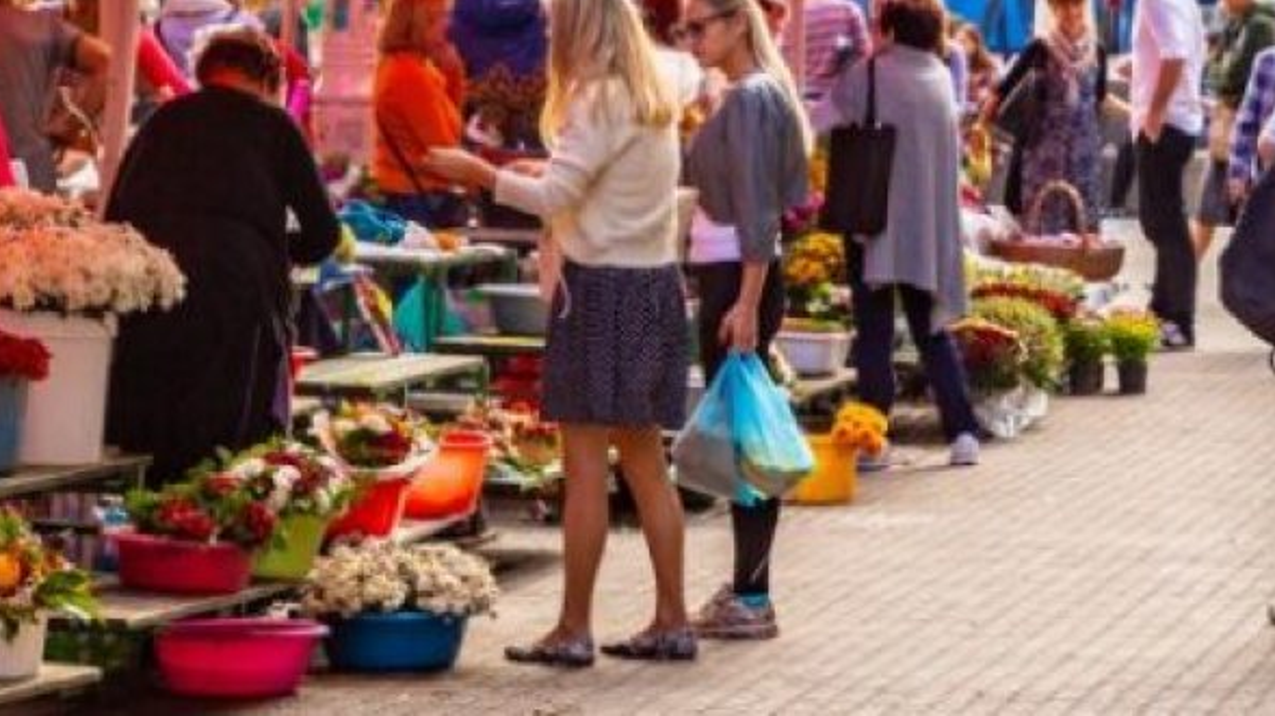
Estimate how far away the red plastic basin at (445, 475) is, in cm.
1500.8
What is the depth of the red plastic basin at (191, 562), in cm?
1275.0
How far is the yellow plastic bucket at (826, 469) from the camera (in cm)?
1784.4
